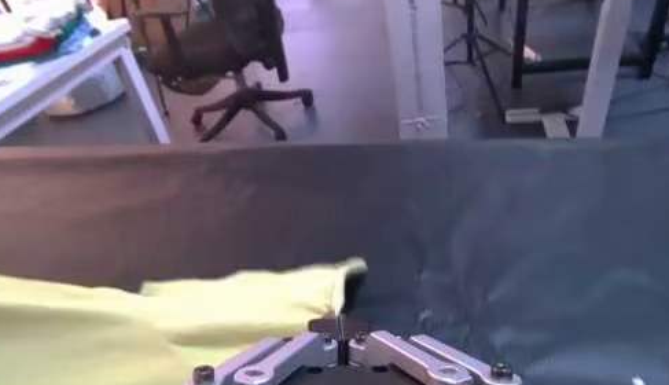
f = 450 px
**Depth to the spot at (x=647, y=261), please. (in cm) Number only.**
29.8

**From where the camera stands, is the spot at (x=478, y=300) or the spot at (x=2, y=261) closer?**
spot at (x=478, y=300)

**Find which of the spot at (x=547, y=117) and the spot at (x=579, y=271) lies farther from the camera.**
spot at (x=547, y=117)

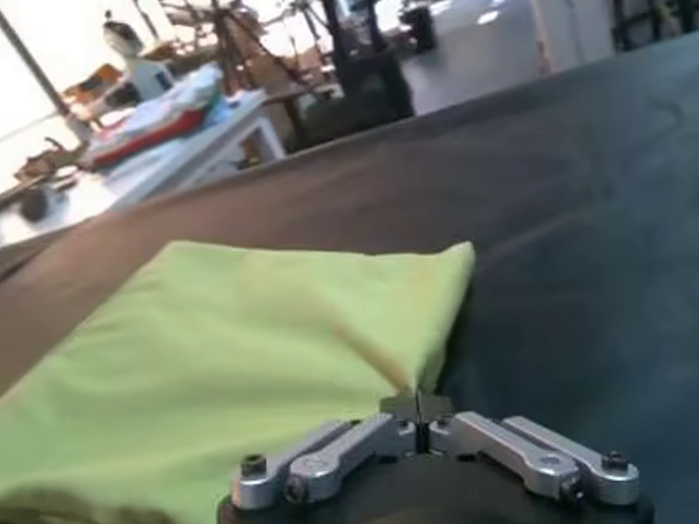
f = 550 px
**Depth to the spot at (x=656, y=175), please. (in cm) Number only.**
31.1

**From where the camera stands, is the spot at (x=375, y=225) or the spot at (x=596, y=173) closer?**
spot at (x=596, y=173)

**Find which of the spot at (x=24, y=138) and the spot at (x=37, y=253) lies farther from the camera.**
spot at (x=24, y=138)

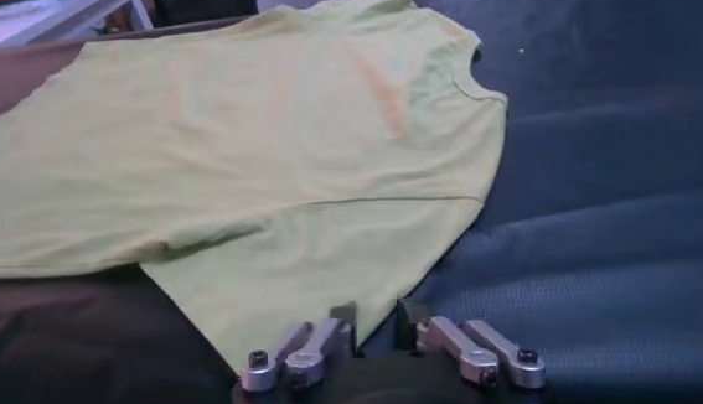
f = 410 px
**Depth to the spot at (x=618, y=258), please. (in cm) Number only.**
23.9

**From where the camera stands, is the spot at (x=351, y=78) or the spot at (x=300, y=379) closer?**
spot at (x=300, y=379)

